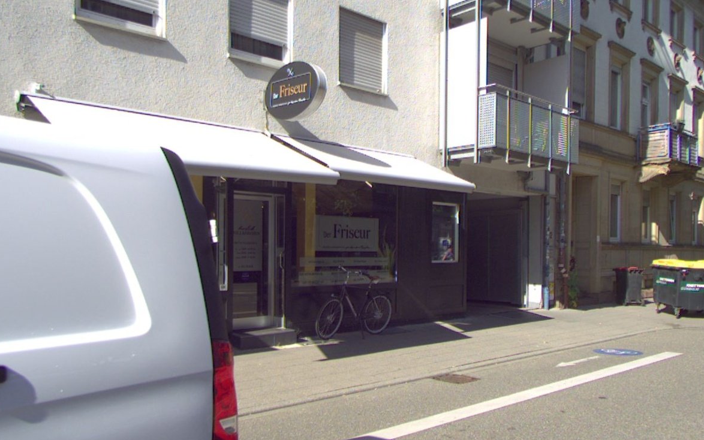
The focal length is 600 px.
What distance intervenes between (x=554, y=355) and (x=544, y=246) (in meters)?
6.30

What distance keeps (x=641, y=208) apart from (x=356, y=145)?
41.1 feet

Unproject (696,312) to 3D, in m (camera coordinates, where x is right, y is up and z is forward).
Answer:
(8.61, -2.23, 15.39)

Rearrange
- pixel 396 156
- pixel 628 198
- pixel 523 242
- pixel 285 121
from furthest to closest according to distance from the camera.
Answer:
pixel 628 198
pixel 523 242
pixel 396 156
pixel 285 121

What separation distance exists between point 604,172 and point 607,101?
2.03 m

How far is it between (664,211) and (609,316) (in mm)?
8308

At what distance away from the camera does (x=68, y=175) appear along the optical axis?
1500 mm

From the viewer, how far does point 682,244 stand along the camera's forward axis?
70.0 ft

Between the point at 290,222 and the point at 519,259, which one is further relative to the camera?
the point at 519,259

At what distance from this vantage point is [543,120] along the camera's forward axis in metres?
12.4

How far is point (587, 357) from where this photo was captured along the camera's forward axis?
9.02 metres

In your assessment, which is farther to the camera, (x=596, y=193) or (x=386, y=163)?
(x=596, y=193)

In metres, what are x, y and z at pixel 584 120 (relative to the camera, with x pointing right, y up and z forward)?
(6.27, 2.56, 16.62)

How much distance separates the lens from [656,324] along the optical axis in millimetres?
13102

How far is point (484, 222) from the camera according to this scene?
53.9 feet

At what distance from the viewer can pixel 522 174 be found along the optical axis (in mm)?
14455

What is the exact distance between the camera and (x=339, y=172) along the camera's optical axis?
808 cm

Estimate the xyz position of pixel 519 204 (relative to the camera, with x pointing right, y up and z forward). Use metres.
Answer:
(4.38, 0.38, 15.91)

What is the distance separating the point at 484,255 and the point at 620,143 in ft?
18.4

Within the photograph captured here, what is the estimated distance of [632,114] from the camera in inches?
737

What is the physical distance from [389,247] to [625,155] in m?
10.1

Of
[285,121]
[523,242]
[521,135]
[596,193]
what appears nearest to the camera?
[285,121]

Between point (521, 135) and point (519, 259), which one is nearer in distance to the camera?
point (521, 135)
